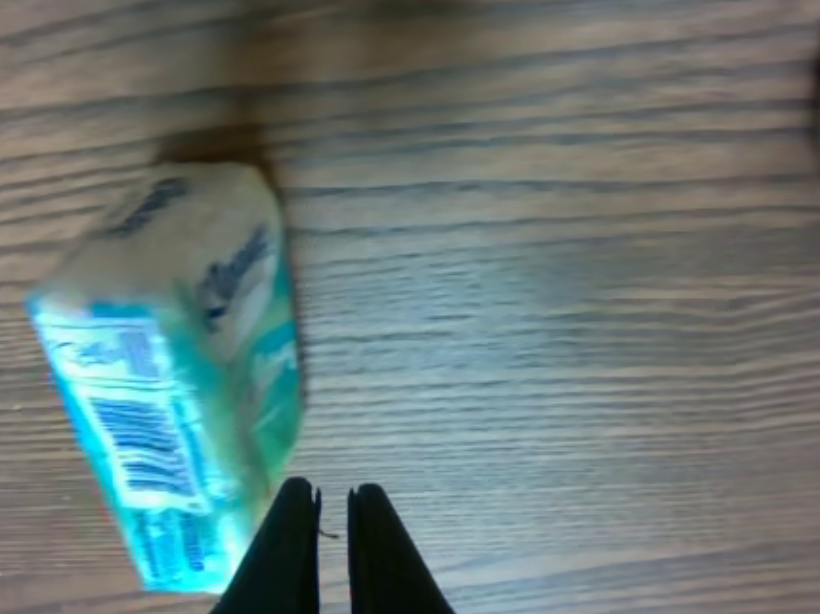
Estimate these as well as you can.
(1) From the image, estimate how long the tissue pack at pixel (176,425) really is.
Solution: Approximately 8.2 cm.
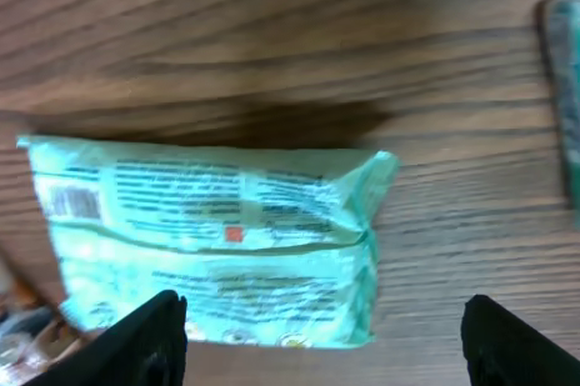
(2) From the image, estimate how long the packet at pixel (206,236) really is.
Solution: Approximately 11.5 cm.
